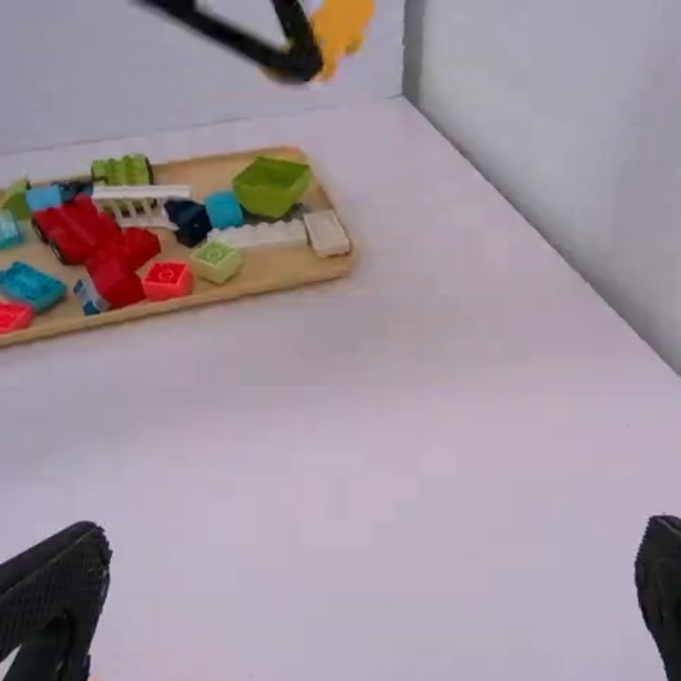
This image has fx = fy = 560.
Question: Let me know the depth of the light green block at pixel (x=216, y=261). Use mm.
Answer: Approx. 500 millimetres

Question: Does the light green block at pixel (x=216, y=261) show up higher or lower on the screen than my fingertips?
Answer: Higher

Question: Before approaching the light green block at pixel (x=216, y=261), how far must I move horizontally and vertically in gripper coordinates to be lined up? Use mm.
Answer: 144 millimetres to the left, 77 millimetres down

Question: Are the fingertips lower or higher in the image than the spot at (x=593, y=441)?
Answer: Lower

